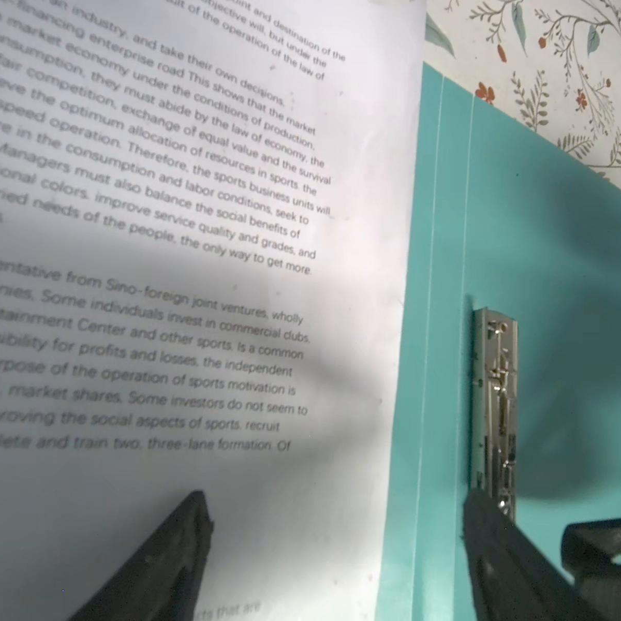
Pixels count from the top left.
Question: Sideways bump of the teal folder with the gripper: trailing edge is left or right, camera view?
Answer: Left

Question: To put the metal clip dead centre, is aiming the camera a bit more to the right the correct fix?
Answer: Yes

Question: Measuring sideways from the teal folder, which edge of the frame, left or right, could a ruler reach only in the longest distance?
Answer: Left

Question: If I crop the image to keep only what lies right of the gripper, will the metal clip still be in the crop?
Answer: Yes

